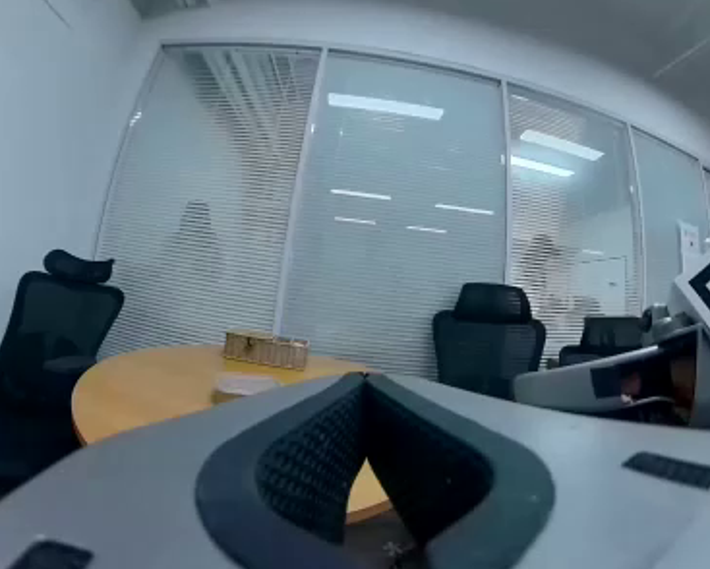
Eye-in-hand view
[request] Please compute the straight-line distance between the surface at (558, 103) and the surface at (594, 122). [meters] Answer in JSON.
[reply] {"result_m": 0.35}
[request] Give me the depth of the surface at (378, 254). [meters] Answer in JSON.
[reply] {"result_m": 1.43}
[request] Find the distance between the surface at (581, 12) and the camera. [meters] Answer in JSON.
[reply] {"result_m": 1.47}
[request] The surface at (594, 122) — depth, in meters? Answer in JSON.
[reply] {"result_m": 1.52}
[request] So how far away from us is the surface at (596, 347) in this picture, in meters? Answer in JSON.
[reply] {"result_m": 1.12}
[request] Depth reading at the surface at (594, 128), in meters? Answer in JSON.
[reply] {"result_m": 1.52}
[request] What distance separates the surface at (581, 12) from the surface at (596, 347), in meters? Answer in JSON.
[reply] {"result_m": 2.81}
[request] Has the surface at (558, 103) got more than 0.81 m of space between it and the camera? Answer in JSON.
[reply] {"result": true}
